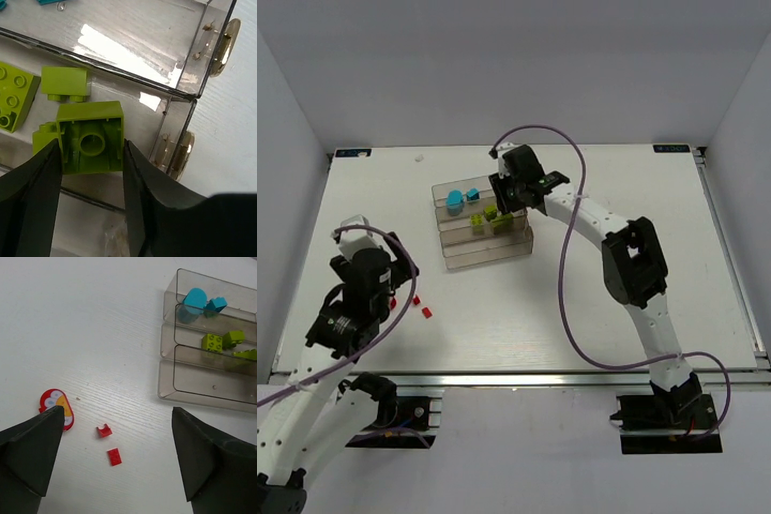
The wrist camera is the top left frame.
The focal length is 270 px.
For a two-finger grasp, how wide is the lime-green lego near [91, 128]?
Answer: 3.2 cm.
